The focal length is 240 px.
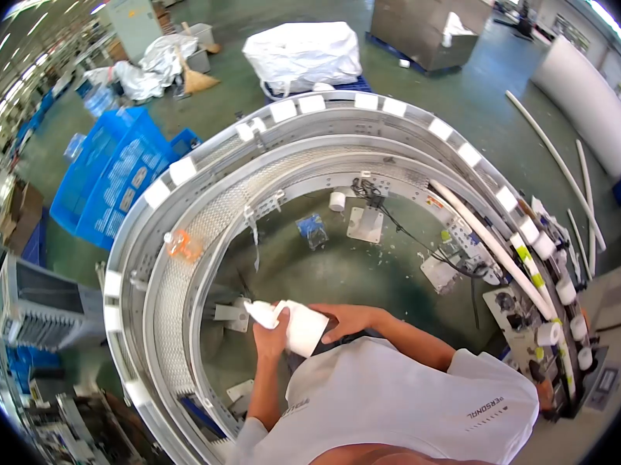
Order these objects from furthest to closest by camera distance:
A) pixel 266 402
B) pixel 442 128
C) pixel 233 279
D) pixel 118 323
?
pixel 233 279
pixel 442 128
pixel 118 323
pixel 266 402

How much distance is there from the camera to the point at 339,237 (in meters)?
1.776

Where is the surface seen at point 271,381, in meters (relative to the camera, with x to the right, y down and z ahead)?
(-0.082, 0.316, 0.429)

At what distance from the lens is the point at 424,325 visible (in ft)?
5.371

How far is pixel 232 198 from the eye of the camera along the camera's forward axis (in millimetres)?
989

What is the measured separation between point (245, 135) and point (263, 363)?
3.100 ft

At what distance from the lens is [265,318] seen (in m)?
0.462

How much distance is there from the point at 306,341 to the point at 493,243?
0.915 m

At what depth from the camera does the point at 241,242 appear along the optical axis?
174.0 centimetres

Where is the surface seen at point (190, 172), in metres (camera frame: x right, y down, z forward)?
(-0.556, -0.270, 0.980)

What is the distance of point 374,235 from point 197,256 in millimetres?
1305

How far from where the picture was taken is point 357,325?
47.3 centimetres

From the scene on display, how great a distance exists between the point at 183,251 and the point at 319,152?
2.422ft

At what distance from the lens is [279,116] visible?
1.078m

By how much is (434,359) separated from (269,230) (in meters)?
1.568

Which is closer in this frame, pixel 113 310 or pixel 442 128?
pixel 113 310

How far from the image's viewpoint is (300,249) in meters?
1.700

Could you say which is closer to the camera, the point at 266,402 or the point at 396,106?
the point at 266,402

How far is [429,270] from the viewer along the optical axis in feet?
5.533

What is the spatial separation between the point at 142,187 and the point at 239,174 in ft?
2.524

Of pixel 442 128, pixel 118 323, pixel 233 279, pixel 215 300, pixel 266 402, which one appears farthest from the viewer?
pixel 233 279

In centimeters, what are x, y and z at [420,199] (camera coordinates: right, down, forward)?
(52.3, -15.1, 104.0)
